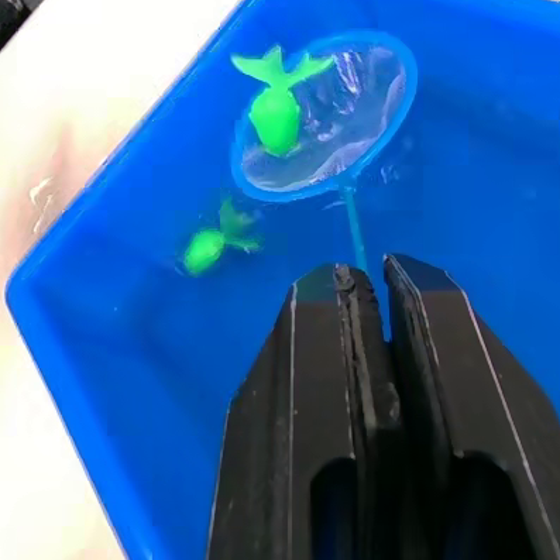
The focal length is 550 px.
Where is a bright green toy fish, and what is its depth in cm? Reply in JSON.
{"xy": [209, 243], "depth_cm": 24.6}
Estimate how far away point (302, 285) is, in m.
0.079
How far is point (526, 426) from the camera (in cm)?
5.9
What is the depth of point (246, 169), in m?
0.197
